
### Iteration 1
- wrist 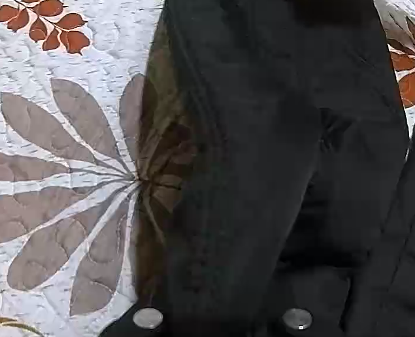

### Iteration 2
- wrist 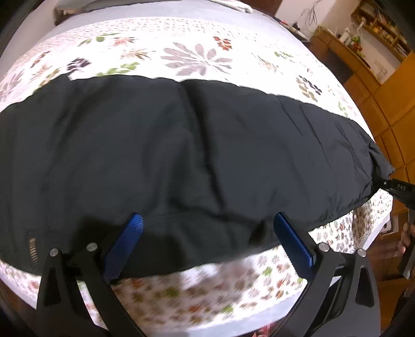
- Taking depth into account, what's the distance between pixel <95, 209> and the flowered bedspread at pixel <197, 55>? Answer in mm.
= 359
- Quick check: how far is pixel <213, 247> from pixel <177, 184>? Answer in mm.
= 64
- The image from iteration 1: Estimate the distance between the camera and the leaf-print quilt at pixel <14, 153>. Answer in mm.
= 215
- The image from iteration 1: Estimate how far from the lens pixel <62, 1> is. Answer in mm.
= 275
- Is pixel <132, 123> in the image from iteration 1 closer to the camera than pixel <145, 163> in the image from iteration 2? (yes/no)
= No
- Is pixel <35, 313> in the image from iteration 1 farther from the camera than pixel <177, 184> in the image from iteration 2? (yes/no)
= Yes
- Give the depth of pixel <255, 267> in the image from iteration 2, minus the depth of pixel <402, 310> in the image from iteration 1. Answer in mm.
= -39
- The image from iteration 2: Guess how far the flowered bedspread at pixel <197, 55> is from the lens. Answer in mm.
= 294
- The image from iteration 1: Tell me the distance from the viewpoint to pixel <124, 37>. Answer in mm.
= 267
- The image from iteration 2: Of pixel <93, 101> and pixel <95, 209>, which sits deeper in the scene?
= pixel <93, 101>
